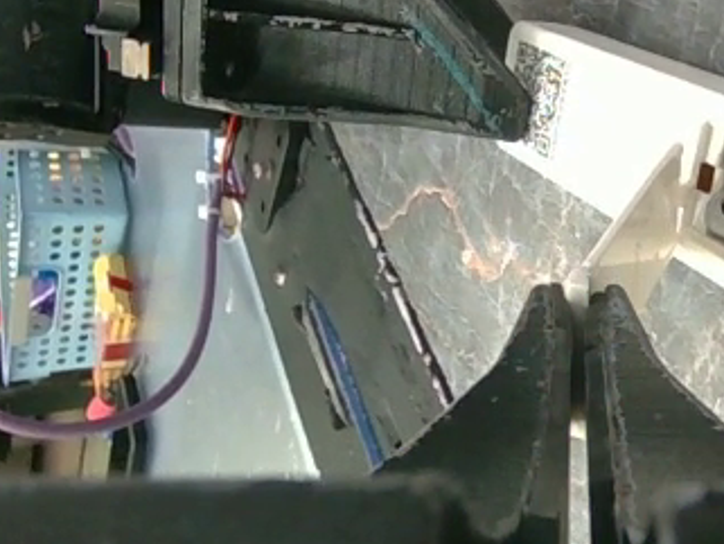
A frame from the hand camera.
(1) Which sits in front relative to the camera, the surface at (7,217) or the surface at (449,373)?
Solution: surface at (449,373)
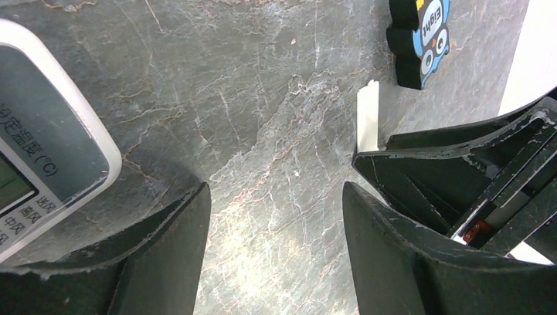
(2) Which sits in front relative to the camera, the surface at (402,89) or the surface at (195,269)?
Solution: surface at (195,269)
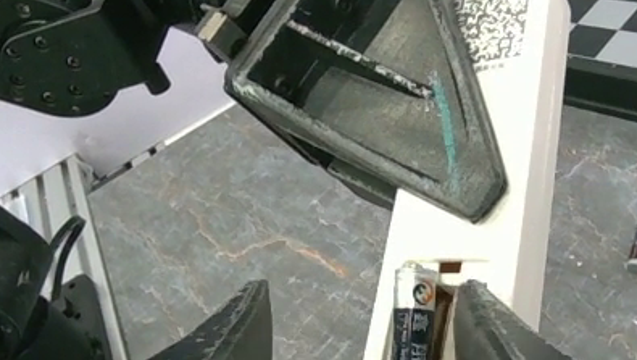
(3) Which sits in front relative to the camera, the surface at (347,313) or the surface at (436,99)?
Solution: surface at (436,99)
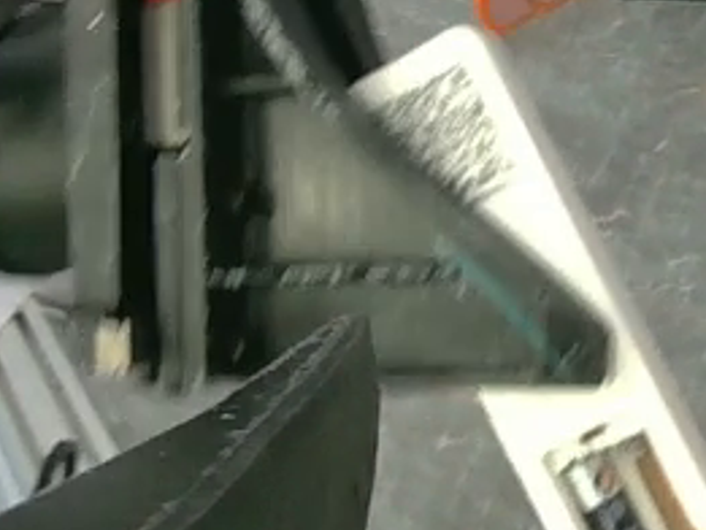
(4) Which sits in front relative to the camera, the surface at (117,117) or the surface at (696,44)?
Solution: surface at (117,117)
